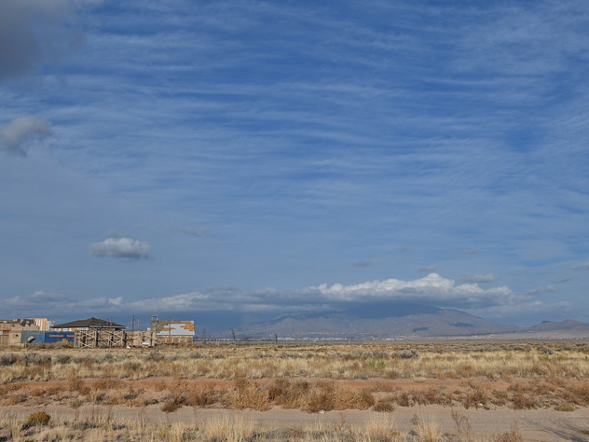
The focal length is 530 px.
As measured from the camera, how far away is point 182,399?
20.3m

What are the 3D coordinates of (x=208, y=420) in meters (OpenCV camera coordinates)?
(-2.58, 6.05, 16.26)

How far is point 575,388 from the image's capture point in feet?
68.4

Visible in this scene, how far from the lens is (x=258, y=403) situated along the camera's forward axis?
63.1ft

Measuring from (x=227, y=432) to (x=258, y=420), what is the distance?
4.66 meters

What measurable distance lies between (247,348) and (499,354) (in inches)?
1360

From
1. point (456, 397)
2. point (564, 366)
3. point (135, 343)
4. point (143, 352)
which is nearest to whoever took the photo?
point (456, 397)

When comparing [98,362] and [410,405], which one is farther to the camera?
[98,362]

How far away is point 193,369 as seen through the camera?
30.3 meters

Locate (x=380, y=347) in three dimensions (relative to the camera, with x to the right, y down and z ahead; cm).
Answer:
(1198, 1755, 7263)

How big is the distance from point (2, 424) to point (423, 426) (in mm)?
10888

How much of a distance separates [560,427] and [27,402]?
60.8 ft

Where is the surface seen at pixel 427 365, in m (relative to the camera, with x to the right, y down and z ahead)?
(8.05, 8.75, 31.61)

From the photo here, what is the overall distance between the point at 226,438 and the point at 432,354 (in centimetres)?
3329

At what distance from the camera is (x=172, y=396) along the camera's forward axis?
2098 centimetres

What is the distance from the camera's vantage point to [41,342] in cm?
7731

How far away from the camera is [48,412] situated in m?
17.9

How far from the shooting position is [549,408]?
18254 millimetres

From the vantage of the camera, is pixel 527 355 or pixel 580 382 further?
pixel 527 355

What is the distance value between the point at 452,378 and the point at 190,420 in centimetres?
1440

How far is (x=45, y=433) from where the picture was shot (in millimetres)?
12649

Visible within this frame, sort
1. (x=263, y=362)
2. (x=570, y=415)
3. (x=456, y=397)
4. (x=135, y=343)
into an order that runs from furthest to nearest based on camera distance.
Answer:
(x=135, y=343), (x=263, y=362), (x=456, y=397), (x=570, y=415)

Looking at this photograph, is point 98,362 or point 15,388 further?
point 98,362
